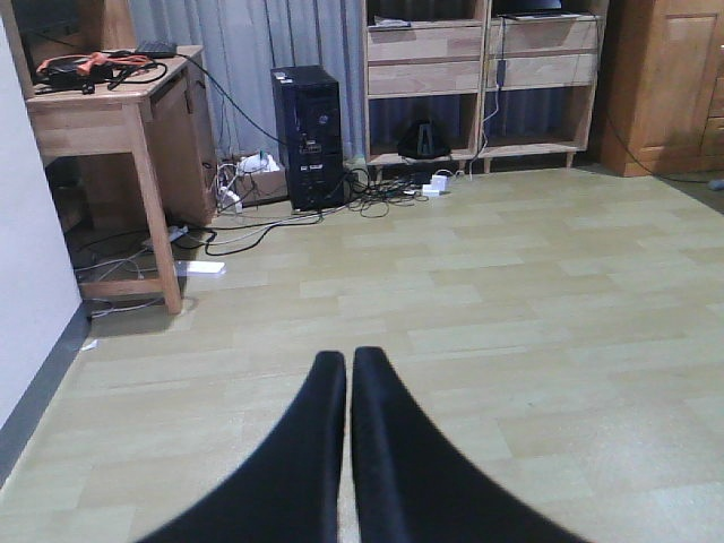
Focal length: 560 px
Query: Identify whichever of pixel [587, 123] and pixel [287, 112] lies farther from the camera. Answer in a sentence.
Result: Looking at pixel [587, 123] and pixel [287, 112], the one further back is pixel [587, 123].
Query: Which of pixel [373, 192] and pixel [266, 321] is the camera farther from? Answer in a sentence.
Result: In terms of distance to the camera, between pixel [373, 192] and pixel [266, 321] the larger belongs to pixel [373, 192].
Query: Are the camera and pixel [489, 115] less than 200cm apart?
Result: nope
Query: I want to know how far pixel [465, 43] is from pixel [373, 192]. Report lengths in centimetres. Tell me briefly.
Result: The distance from pixel [465, 43] to pixel [373, 192] is 83cm.
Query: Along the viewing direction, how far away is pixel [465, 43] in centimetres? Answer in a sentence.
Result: Seen from the camera, pixel [465, 43] lies at a depth of 269cm.
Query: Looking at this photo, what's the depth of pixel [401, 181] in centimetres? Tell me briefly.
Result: Pixel [401, 181] sits 296cm from the camera.
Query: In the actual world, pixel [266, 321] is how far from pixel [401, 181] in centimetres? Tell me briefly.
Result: Measured in 3D, the distance from pixel [266, 321] to pixel [401, 181] is 140cm.
